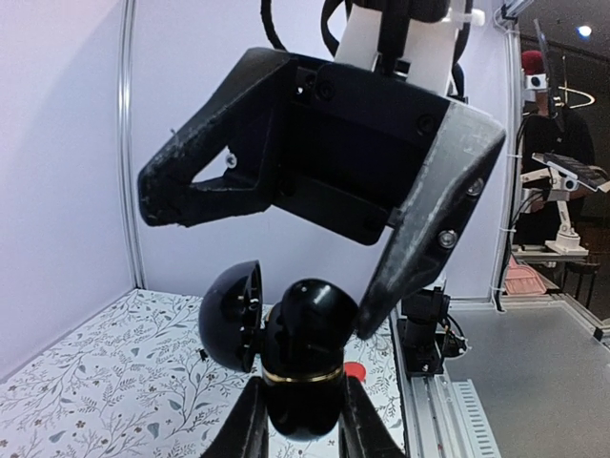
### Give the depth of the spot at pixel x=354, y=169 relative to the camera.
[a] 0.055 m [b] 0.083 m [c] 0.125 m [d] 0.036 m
[c]

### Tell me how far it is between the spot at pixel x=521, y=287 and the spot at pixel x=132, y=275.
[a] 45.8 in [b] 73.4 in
[a]

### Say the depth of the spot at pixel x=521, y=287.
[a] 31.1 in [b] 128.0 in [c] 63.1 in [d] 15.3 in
[a]

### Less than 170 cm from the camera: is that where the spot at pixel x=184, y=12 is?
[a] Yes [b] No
[a]

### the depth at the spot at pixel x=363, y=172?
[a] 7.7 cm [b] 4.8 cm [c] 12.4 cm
[c]

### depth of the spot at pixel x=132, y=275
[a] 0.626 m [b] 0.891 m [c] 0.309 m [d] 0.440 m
[b]

